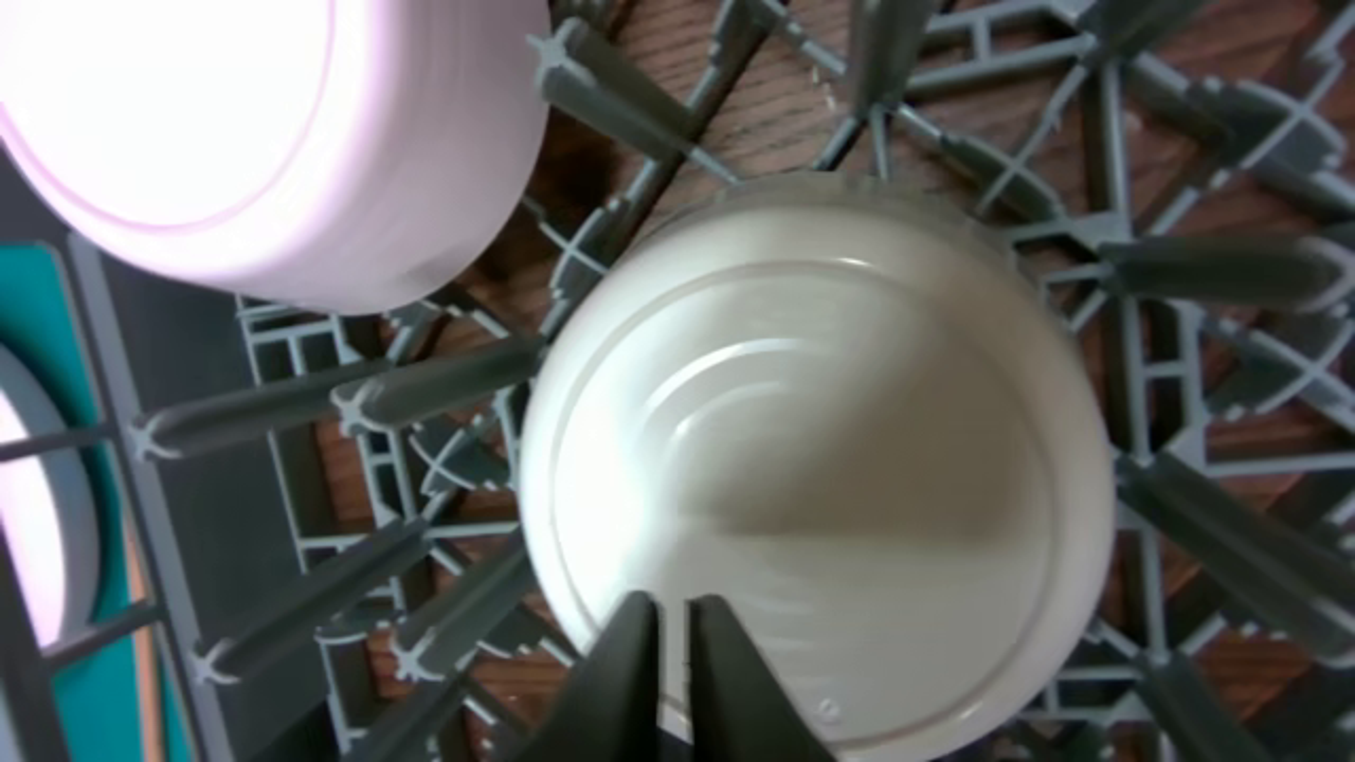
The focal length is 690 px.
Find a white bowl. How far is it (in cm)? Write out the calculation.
Pixel: (816, 451)
Endpoints: (610, 275), (1040, 687)
Size in the image = sqrt((1040 - 610)^2 + (687 - 275)^2) = 596 px
Real size ≈ 9.4 cm
Depth = focal length * real size / size in the image = 690 * 9.4 / 596 = 10.9 cm
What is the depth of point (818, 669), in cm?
11.1
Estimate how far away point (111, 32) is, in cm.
12.3
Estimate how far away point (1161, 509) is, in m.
0.145
